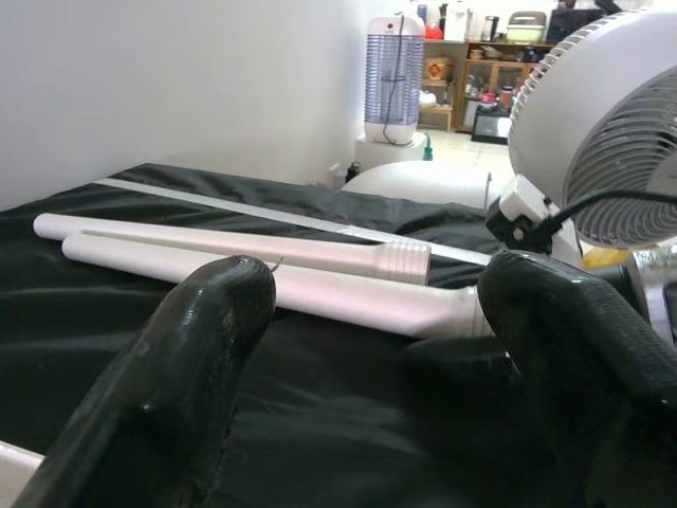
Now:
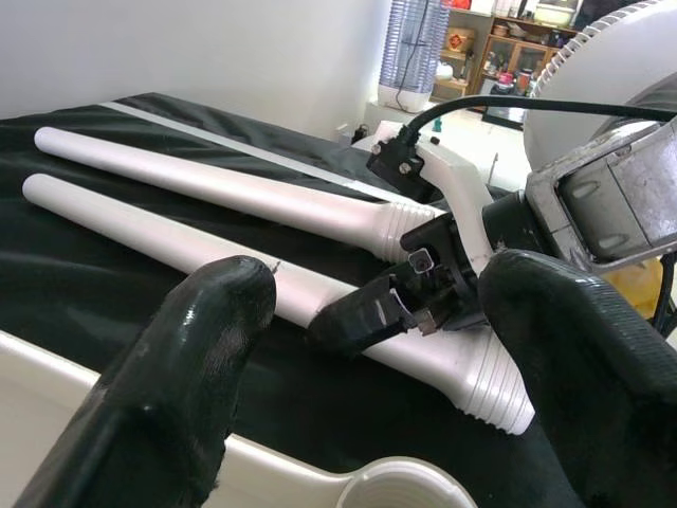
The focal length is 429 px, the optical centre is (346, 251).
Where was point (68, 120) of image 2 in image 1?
[65, 202]
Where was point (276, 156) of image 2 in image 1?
[269, 211]
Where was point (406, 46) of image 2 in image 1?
[386, 82]
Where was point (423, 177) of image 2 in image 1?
moved
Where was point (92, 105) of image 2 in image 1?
[88, 184]
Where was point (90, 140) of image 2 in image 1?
[87, 221]
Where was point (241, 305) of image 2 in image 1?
on the gripper
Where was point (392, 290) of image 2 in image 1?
moved
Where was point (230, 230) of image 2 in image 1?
hidden
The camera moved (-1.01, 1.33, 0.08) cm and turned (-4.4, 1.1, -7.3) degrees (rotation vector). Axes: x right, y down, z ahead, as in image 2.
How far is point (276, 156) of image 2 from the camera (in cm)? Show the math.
In image 1: (269, 211)
Lens distortion: small
With the camera's turn undone = (269, 211) rotated by (4.4, -1.1, 7.3) degrees = (267, 167)
Parallax in y = 167 - 156 = 11 px
Pixels from centre = 167 - 251 = -84 px
Depth = (focal length * move down - pixels from centre * move ahead) / parallax = (429 * 1.33 - (-84) * 0.08) / 11 = (570.57 - (-6.72)) / 11 = 577.29 / 11 = 52.5 cm
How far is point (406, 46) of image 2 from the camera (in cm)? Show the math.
In image 1: (386, 82)
Lens distortion: small
With the camera's turn undone = (386, 82) rotated by (4.4, -1.1, 7.3) degrees = (403, 49)
Parallax in x = 403 - 406 = -3 px, too small to triangulate
Depth by eye: about 120.9 cm
